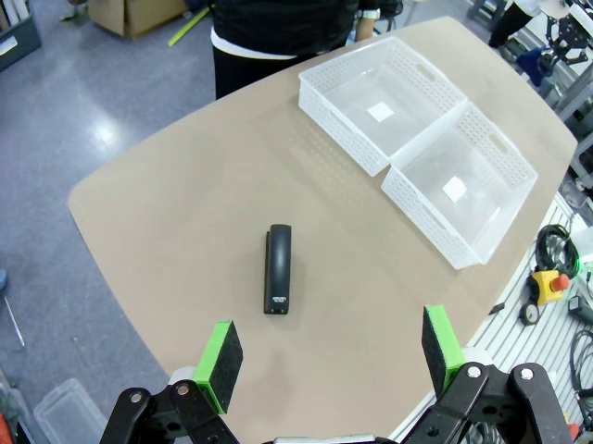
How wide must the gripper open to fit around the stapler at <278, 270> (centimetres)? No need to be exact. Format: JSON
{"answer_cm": 3}
